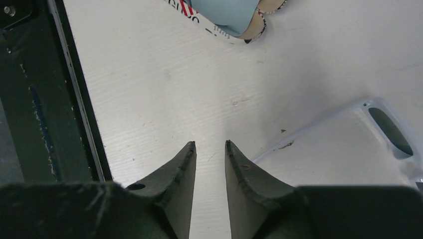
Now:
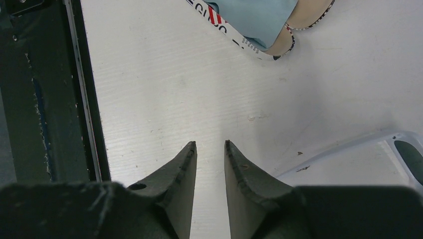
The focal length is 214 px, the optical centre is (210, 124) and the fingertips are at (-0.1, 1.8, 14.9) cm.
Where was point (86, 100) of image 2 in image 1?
[81, 103]
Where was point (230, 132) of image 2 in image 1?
[216, 118]
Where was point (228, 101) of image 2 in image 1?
[211, 88]
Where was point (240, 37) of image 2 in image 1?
[211, 25]
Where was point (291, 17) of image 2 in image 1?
[261, 2]
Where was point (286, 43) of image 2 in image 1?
[257, 26]
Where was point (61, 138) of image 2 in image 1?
[62, 140]
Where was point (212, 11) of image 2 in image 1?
[184, 4]
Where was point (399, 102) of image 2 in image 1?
[369, 71]
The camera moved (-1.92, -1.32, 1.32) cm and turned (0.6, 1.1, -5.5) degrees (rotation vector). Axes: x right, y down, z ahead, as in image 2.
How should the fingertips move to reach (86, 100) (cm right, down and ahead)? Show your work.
Same point in image 1: (81, 103)
Lens distortion: small
Without the rotation = (81, 103) rotated by (-0.6, -1.1, 5.5) degrees = (78, 92)
Parallax in x = 78 - 86 = -8 px, too small to triangulate
Depth ≈ 28.4 cm
Right of the camera ≈ -16.6 cm
Down from the camera ≈ -3.3 cm
From the fingertips = (right, down, depth) - fingertips = (-16.6, -3.3, 28.4) - (-0.1, 1.8, 14.9) = (-16.5, -5.1, 13.5) cm
Between the fingers? no
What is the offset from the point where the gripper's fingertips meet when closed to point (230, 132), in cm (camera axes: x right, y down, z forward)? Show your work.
Same point in image 1: (216, 118)
Lens distortion: small
Without the rotation = (216, 118) rotated by (-0.6, -1.1, 5.5) degrees = (212, 121)
Parallax in x = 212 - 230 = -18 px
Pixels from centre = 212 - 210 = 2 px
Depth = (focal length · move right - pixels from centre · move ahead) / parallax = (214 · (-1.92) - 2 · 1.32) / (-18) = (-410.88 - 2.64) / (-18) = -413.52 / (-18) = 23.0 cm
Right of the camera = (x - centre x) · depth / focal length = (230 - 210) · 23.0 / 214 = 2.1 cm
Down from the camera = (y - centre y) · depth / focal length = (132 - 124) · 23.0 / 214 = 0.9 cm
From the fingertips = (right, down, depth) - fingertips = (2.1, 0.9, 23.0) - (-0.1, 1.8, 14.9) = (2.2, -0.9, 8.1) cm
Between the fingers? no
